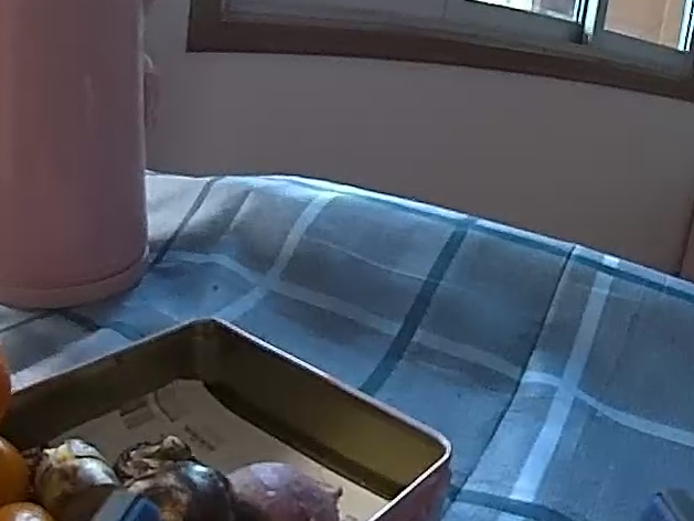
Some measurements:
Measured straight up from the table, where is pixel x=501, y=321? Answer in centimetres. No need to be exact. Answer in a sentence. It's 2 centimeters up.
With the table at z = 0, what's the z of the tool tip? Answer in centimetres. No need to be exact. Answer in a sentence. The drop is 11 centimeters.
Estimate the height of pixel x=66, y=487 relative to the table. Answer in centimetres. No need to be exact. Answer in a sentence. It's 3 centimeters up.
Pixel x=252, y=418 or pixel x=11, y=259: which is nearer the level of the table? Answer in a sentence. Pixel x=252, y=418 is lower.
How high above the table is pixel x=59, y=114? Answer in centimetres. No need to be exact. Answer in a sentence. Its height is 11 centimeters.
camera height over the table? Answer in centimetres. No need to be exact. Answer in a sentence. The camera is at 20 centimeters.
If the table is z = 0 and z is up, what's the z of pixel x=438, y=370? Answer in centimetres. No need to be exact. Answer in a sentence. Its height is 0 centimeters.
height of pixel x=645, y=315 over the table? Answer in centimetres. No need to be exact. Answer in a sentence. Its height is 4 centimeters.
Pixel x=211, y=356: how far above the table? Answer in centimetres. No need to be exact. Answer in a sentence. Its height is 2 centimeters.
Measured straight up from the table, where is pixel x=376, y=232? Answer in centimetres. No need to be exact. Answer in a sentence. It's 4 centimeters up.
